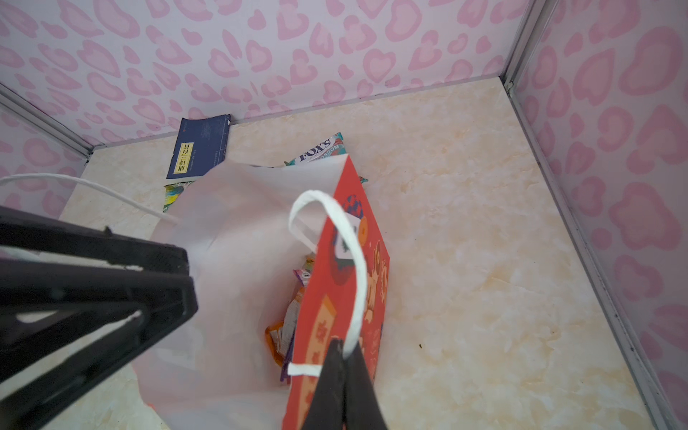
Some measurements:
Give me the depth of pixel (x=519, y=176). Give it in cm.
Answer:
Roughly 43.4 centimeters
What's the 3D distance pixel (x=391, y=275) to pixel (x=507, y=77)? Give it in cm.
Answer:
Roughly 51.1 centimeters
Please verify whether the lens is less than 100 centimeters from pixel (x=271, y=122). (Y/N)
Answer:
Y
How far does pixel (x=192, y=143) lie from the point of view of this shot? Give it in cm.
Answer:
Roughly 61.5 centimeters
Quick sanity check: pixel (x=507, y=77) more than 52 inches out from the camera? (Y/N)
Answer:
N
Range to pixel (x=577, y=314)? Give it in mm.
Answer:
Roughly 335 millimeters
